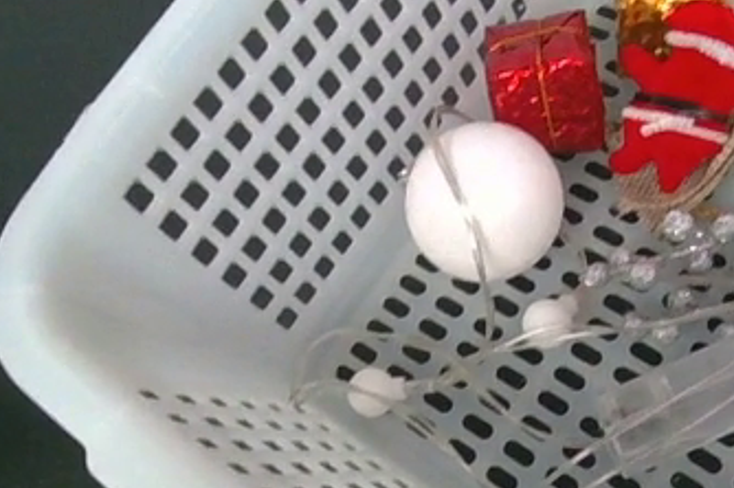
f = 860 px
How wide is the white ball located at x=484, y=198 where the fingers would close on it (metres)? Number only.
0.047
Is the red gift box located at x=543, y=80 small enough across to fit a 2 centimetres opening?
No.
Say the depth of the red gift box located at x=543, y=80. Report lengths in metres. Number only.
0.261
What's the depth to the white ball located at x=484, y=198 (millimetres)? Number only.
246
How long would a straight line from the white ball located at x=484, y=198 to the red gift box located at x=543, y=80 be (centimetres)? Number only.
4.6
